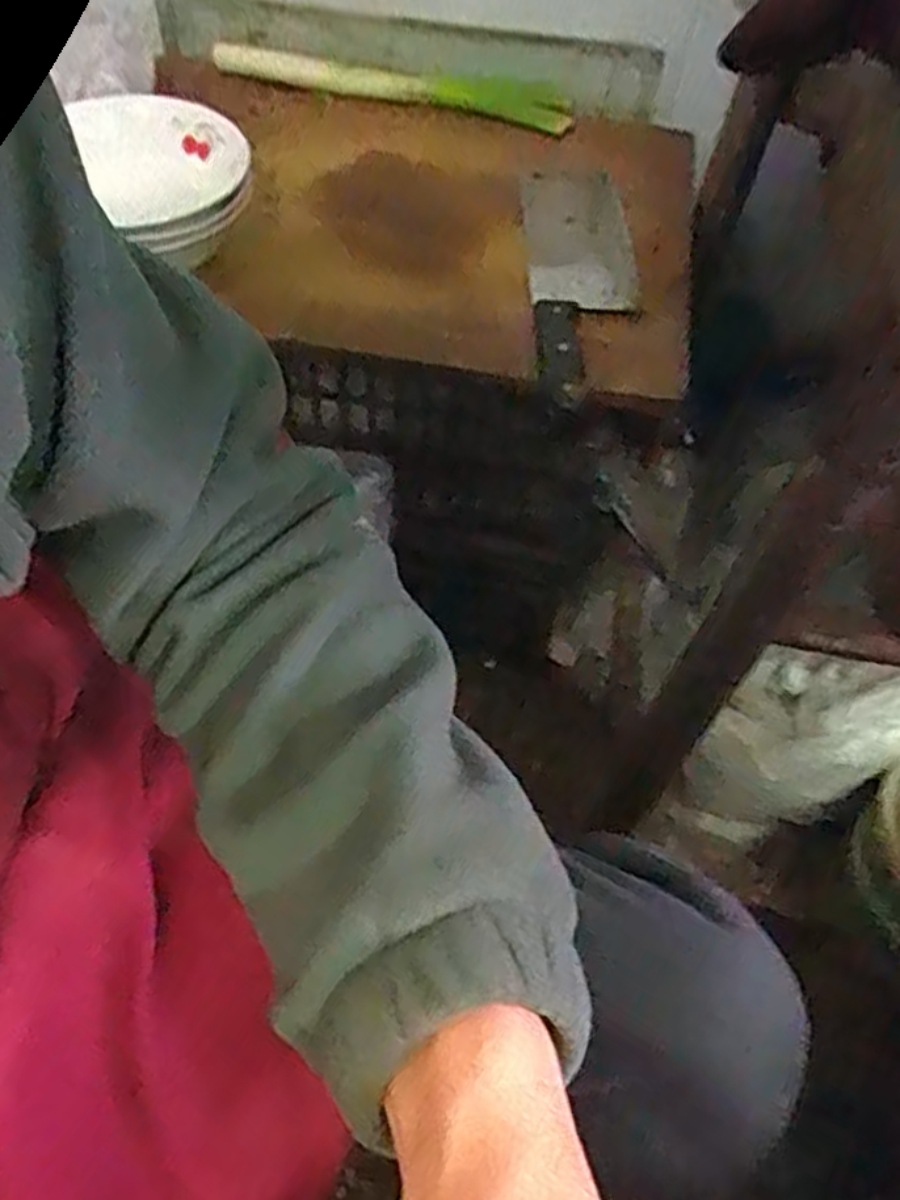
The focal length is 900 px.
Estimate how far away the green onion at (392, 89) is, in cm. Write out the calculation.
Edge pixels: (212, 48), (573, 114)
Real size ≈ 31.8 cm
Size in pixels = sqrt((573 - 212)^2 + (114 - 48)^2) = 367 px
Depth = focal length * real size / size in pixels = 900 * 31.8 / 367 = 78.0 cm
